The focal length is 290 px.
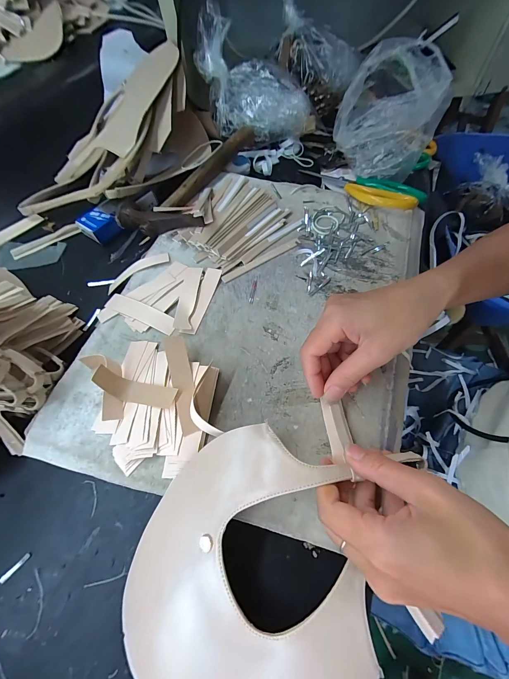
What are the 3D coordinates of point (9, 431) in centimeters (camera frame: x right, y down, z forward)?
(-21.0, 7.9, 26.7)

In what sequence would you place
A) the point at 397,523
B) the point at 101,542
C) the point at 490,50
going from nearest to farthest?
1. the point at 397,523
2. the point at 101,542
3. the point at 490,50

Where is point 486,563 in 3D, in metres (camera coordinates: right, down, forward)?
(0.114, 0.108, 0.133)

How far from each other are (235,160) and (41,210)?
11.23 inches

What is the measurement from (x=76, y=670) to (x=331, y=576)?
184mm

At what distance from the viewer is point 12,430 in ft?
0.88

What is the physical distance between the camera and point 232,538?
0.23m

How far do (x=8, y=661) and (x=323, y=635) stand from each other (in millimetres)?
217

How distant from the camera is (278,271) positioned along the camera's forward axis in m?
0.33

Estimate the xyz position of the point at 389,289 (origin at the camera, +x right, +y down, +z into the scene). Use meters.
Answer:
(0.105, -0.039, 0.213)

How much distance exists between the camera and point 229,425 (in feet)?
0.82

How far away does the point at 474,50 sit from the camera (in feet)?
1.58

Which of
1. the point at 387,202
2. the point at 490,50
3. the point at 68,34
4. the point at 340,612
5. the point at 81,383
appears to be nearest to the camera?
the point at 340,612

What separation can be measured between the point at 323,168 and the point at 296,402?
385 mm

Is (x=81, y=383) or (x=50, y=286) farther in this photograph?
(x=50, y=286)

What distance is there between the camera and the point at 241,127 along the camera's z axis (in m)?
0.45

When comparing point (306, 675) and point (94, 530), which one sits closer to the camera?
point (306, 675)

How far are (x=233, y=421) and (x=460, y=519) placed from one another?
16.7 cm

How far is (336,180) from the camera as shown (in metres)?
0.42

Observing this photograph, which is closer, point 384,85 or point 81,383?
point 81,383

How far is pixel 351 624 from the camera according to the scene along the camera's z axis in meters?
0.17

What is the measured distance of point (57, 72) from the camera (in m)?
0.54

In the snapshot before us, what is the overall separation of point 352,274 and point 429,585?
267 millimetres
